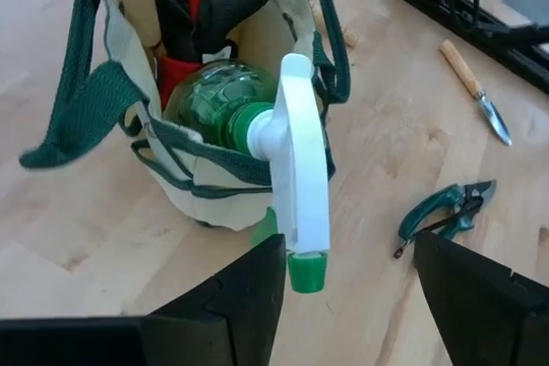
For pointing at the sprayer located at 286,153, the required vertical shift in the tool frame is up.
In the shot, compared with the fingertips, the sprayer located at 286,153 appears higher.
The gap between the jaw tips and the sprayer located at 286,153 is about 42 mm.
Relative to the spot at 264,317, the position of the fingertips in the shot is higher.
